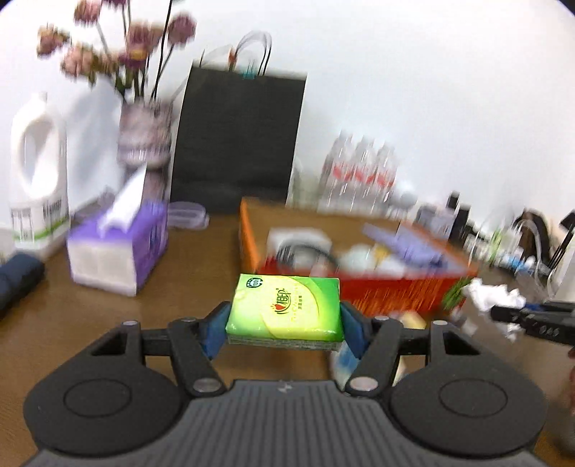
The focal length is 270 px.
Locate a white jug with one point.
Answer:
(38, 172)

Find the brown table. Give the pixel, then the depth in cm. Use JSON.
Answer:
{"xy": [187, 259], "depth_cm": 37.8}

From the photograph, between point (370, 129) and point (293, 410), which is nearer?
point (293, 410)

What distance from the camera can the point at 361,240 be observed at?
520 millimetres

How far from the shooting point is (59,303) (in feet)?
0.725

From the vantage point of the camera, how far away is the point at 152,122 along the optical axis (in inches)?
18.82

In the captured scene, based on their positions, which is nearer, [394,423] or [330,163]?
[394,423]

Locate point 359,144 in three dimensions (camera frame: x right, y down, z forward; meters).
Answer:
(0.192, -0.252, 0.658)

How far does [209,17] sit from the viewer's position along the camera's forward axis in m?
0.481

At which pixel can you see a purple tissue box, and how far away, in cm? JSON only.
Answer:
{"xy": [119, 248], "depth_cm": 25.1}

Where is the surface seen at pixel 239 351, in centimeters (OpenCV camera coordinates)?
(-4.4, 10.4, 23.7)

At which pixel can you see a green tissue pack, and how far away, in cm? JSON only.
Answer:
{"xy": [286, 305], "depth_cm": 13.9}

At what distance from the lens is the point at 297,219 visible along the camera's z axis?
1.554 feet

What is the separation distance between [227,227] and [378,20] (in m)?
0.698

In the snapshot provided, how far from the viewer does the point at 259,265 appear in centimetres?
25.1

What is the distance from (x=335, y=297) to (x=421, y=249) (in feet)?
0.907

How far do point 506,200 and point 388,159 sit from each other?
64.3 centimetres

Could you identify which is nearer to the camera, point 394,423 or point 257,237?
point 394,423

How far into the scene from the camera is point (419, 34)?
549 mm

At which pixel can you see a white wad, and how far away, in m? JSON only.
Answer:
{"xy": [492, 296], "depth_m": 0.228}

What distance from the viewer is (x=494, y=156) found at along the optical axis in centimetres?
73.6

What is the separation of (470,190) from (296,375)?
90.4 cm
